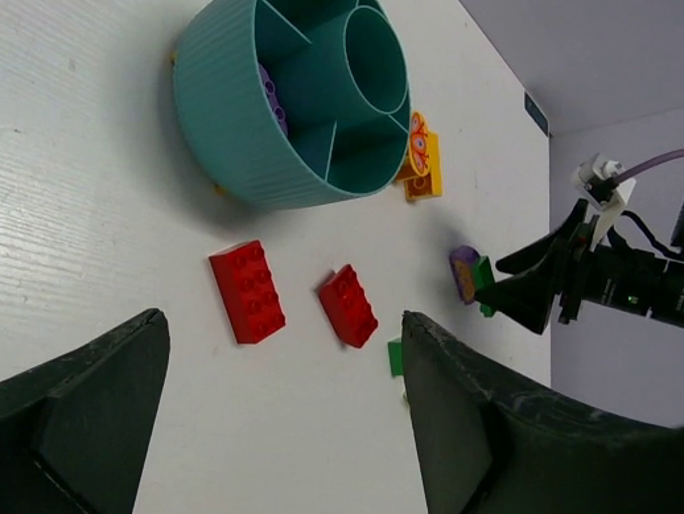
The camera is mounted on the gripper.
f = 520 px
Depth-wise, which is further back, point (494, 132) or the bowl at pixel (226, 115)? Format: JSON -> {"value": "point (494, 132)"}
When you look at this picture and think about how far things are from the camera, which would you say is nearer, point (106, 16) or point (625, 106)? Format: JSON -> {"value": "point (106, 16)"}
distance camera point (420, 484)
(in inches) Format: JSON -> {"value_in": 20.1}
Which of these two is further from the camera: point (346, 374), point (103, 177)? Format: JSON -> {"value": "point (346, 374)"}
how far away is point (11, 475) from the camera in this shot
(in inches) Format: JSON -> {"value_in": 2.6}
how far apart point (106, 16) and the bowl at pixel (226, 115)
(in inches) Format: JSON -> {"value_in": 4.0}
